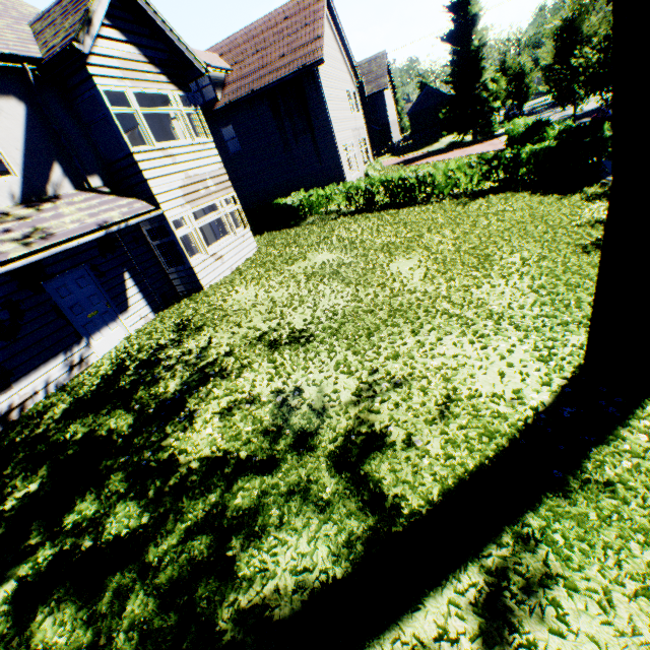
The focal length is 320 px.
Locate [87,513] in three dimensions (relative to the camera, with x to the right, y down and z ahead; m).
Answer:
(-3.12, 2.48, 4.27)

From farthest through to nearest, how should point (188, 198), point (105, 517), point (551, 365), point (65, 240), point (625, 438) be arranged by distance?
point (188, 198) > point (65, 240) > point (551, 365) > point (105, 517) > point (625, 438)

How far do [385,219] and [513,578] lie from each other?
43.4 ft

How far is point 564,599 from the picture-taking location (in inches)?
106

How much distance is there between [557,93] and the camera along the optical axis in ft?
67.2

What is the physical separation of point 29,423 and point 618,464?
32.2 feet

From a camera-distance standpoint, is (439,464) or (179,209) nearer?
(439,464)

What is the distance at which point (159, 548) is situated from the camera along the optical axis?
11.9 ft

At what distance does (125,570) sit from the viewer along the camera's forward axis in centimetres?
350

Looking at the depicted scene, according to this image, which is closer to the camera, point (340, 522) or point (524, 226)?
point (340, 522)

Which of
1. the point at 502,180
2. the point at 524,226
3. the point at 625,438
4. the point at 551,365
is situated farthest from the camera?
the point at 502,180

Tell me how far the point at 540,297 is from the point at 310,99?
17778 millimetres

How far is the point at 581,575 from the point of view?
276cm

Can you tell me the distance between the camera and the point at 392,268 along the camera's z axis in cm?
955

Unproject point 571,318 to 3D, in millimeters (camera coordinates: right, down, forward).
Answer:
(4523, -121, 5969)

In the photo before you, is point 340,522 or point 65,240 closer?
point 340,522

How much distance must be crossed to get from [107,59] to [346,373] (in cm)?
1063

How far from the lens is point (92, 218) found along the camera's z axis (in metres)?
8.08

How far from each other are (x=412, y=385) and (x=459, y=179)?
44.8 feet

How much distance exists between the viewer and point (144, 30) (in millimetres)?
10070

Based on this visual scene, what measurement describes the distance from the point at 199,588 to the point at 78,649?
1132 mm

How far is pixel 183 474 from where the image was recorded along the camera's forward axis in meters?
4.55

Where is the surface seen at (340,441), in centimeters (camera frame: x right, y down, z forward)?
(22, 159, 445)
